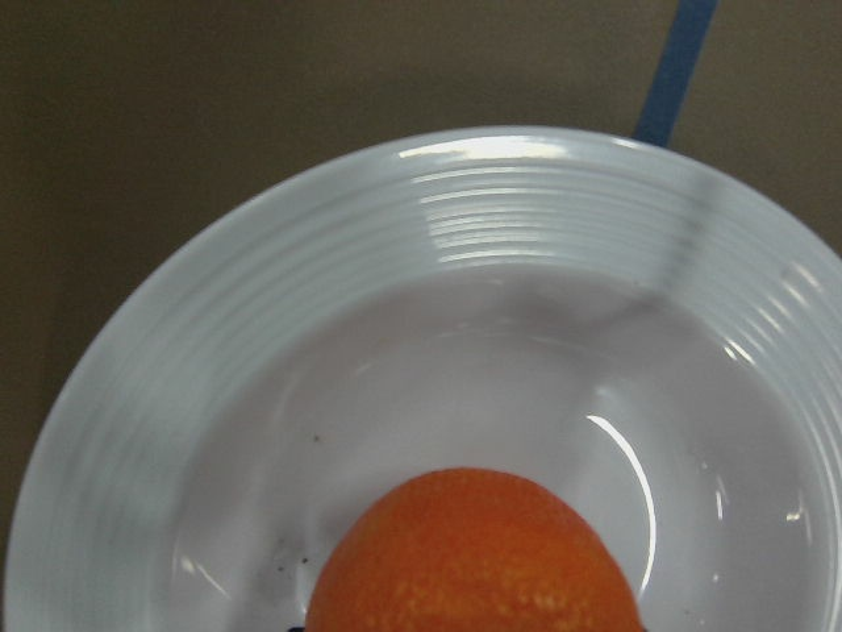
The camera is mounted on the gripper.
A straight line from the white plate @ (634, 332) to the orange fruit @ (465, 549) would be 2.6 inches long.
